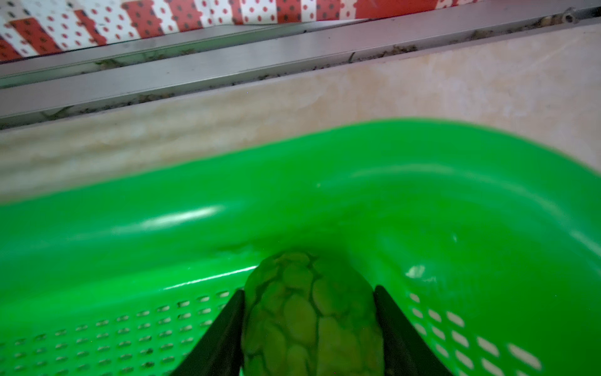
is the point at (221, 119) behind the point at (222, 21) depth-wise
(yes/no) Answer: No
Is the point at (173, 347) nearer to the point the photo was taken from than the point at (77, 96)? (yes/no) Answer: Yes
Depth-wise, which is further back, the point at (192, 331) or the point at (268, 48)? Answer: The point at (268, 48)
Find the distance between the point at (517, 109) and the camera. Answer in cm. Answer: Around 13.8 centimeters
